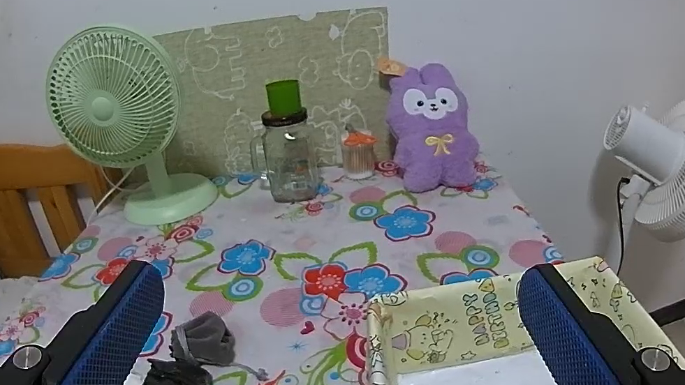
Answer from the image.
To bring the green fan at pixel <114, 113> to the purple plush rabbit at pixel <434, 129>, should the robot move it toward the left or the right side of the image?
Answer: right
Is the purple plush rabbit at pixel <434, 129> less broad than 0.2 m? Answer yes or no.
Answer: Yes.
